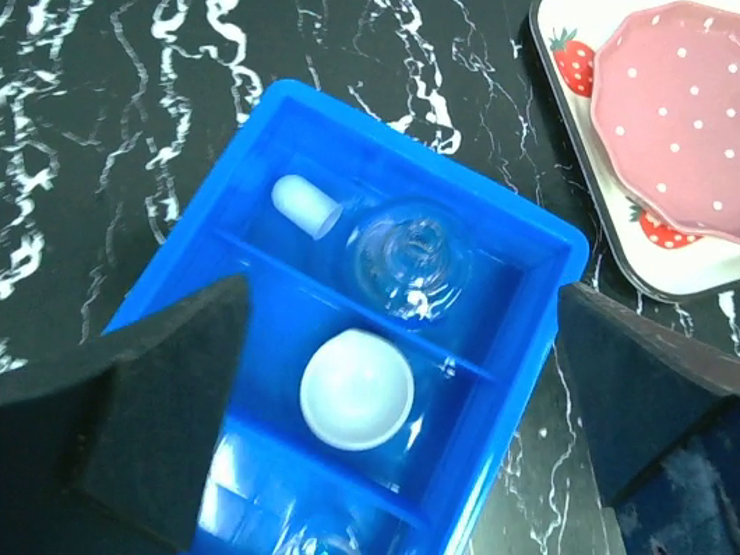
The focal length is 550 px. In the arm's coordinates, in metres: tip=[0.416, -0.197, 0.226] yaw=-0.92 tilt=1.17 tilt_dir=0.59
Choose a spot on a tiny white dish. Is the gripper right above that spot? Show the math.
Tiny white dish: pixel (356, 390)
Spot straight below the gripper: (364, 348)
Error right in the picture ≈ -0.004 m
Error up in the picture ≈ -0.025 m
Picture right, in the arm's axes = (cos(yaw), sin(yaw)) = (cos(-0.92), sin(-0.92)) = (0.606, -0.796)
Picture up, in the arm's axes = (-sin(yaw), cos(yaw)) = (0.796, 0.606)
Move = error right · picture right + error up · picture up = -0.004 · (0.606, -0.796) + (-0.025) · (0.796, 0.606) = (-0.022, -0.012) m
Target = tip + move = (0.416, -0.197) + (-0.022, -0.012) = (0.394, -0.209) m
Distance to move = √((-0.022)² + (-0.012)²) = 0.025 m
Lined up (within 0.02 m)? 0.025 ≥ 0.02, so no
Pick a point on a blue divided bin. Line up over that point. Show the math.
Blue divided bin: pixel (282, 491)
Spot straight below the gripper: (364, 348)
Error right in the picture ≈ -0.044 m
Error up in the picture ≈ -0.082 m
Picture right, in the arm's axes = (cos(yaw), sin(yaw)) = (cos(-0.92), sin(-0.92)) = (0.606, -0.796)
Picture up, in the arm's axes = (-sin(yaw), cos(yaw)) = (0.796, 0.606)
Move = error right · picture right + error up · picture up = -0.044 · (0.606, -0.796) + (-0.082) · (0.796, 0.606) = (-0.092, -0.015) m
Target = tip + move = (0.416, -0.197) + (-0.092, -0.015) = (0.324, -0.212) m
Distance to move = √((-0.092)² + (-0.015)²) = 0.093 m
Already lined up (within 0.02 m)? 0.093 ≥ 0.02, so no
